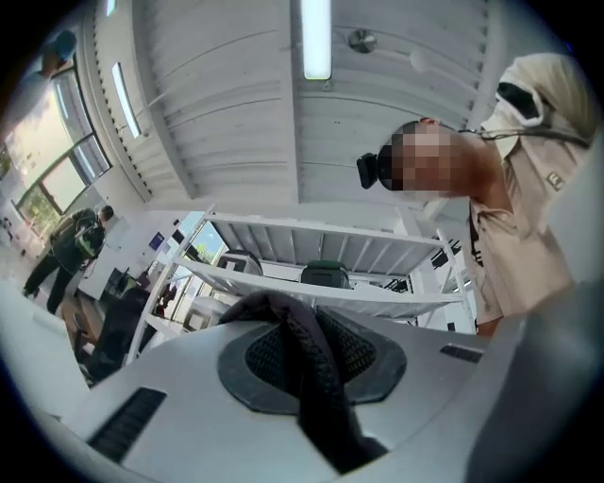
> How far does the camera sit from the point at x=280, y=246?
1.228 m.
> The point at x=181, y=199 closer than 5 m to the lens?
Yes.
